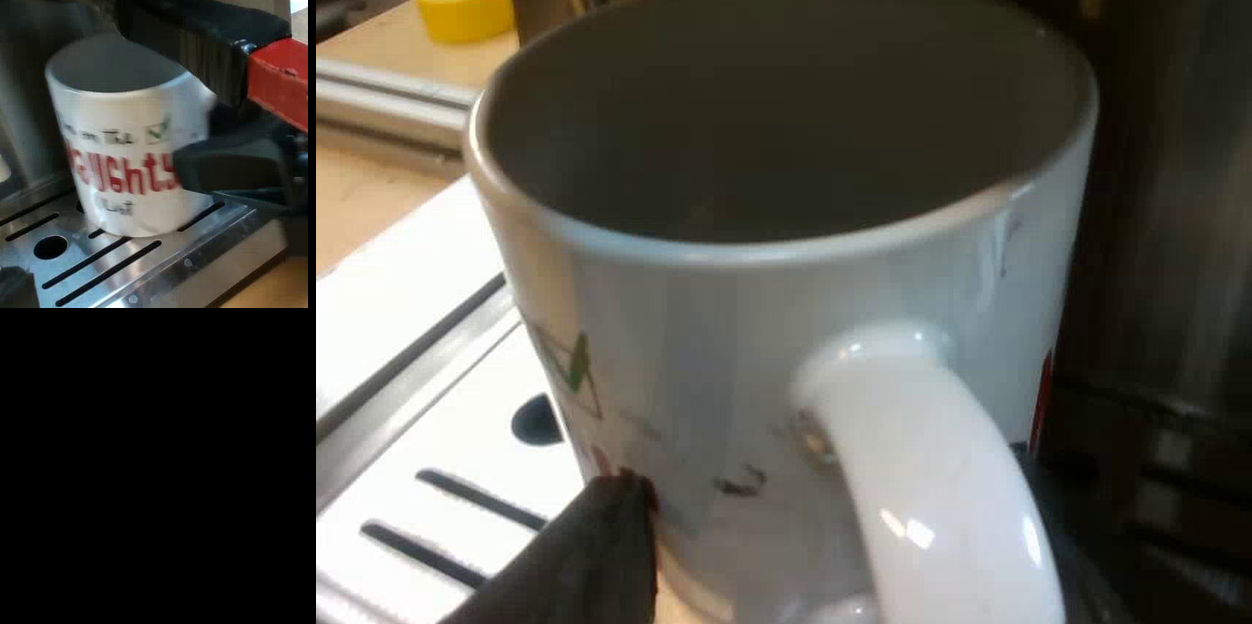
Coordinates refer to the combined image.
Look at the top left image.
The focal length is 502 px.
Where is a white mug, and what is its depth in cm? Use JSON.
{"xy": [128, 134], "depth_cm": 25.5}
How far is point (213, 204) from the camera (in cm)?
31.2
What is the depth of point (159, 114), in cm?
25.3
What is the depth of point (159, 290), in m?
0.268
